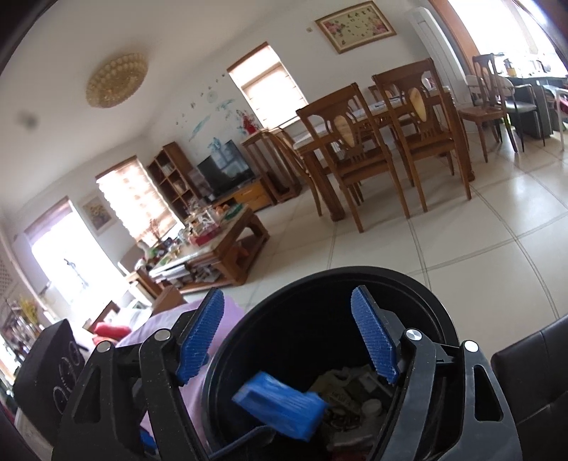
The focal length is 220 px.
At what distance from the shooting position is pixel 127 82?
150.0 cm

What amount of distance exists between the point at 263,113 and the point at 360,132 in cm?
241.2

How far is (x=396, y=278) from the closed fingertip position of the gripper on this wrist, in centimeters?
15.0

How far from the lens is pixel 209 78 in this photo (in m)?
2.829

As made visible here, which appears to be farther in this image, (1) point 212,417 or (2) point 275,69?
(2) point 275,69

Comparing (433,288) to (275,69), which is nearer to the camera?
(433,288)

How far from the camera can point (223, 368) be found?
0.784ft

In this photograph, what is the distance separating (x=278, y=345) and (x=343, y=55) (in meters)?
3.426

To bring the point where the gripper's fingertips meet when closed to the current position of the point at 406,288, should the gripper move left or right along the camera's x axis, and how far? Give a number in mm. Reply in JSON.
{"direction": "right", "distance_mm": 126}

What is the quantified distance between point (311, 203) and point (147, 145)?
12.969ft

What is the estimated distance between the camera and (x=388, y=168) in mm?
1327

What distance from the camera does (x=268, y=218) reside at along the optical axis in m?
3.010

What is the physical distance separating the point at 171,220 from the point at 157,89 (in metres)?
2.594

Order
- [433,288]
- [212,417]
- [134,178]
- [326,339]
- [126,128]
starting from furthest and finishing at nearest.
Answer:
[134,178] > [126,128] > [433,288] > [326,339] > [212,417]

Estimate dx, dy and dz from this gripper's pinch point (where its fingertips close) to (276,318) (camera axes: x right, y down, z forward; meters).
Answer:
(-0.014, 0.077, 0.168)

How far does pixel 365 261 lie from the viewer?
1.343 meters

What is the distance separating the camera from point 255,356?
0.923 ft

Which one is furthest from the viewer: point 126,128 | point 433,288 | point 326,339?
point 126,128

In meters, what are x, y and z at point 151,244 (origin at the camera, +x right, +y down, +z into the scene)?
(-2.447, 0.114, 3.492)

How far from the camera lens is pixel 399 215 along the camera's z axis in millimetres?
1513

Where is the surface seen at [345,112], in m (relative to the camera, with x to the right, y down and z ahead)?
(0.364, -0.759, 1.142)

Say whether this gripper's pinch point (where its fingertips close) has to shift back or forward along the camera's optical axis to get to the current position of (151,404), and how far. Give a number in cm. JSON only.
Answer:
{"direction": "back", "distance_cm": 8.6}

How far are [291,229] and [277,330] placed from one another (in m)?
2.055

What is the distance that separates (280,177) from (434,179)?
2.277 meters

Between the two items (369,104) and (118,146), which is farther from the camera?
(118,146)

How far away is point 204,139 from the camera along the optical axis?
3523 millimetres

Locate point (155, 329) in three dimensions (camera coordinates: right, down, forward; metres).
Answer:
(-0.306, 0.216, 0.421)
